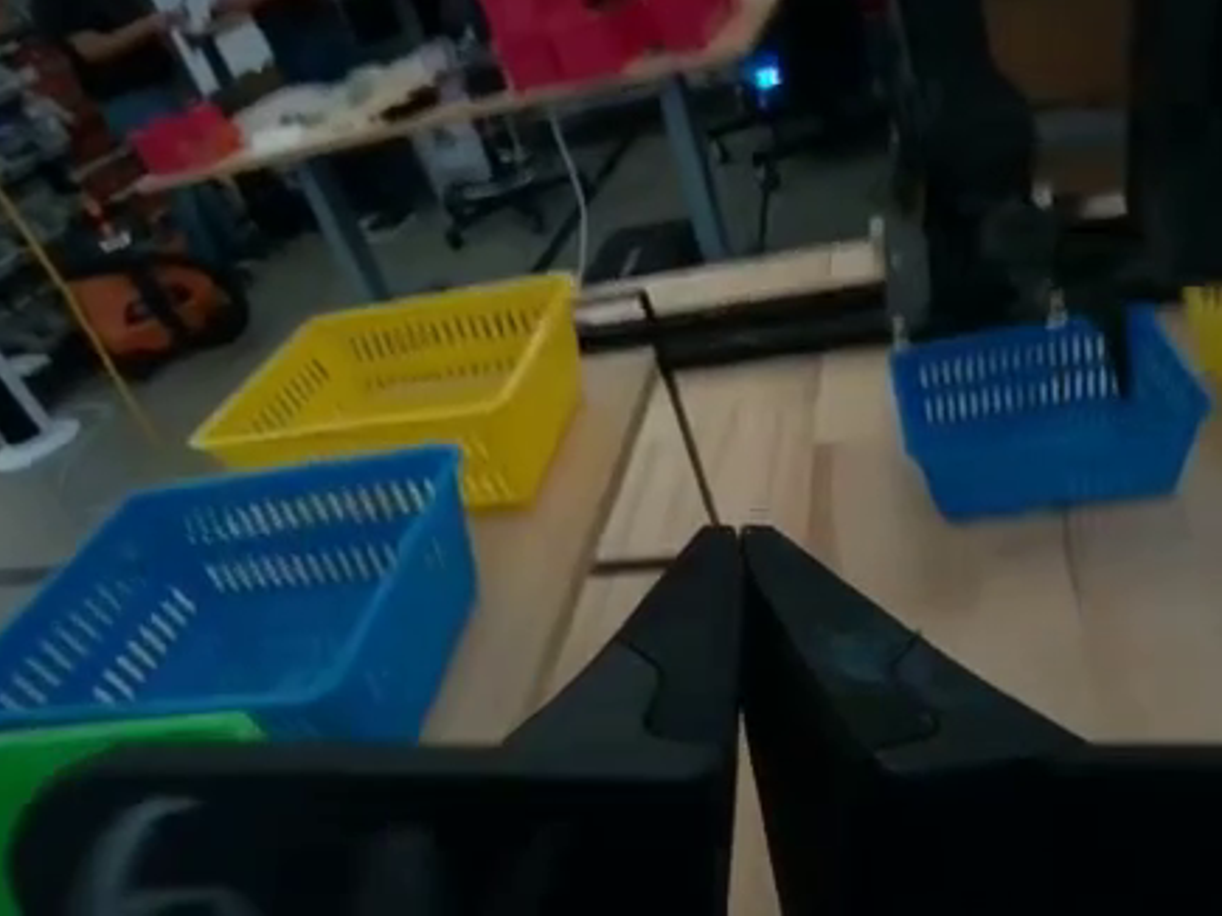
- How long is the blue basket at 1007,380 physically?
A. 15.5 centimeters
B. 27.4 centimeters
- A.
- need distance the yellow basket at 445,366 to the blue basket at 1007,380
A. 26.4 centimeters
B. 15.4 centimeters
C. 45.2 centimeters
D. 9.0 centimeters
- C.
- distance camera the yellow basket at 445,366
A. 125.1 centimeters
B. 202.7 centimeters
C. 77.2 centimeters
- C.
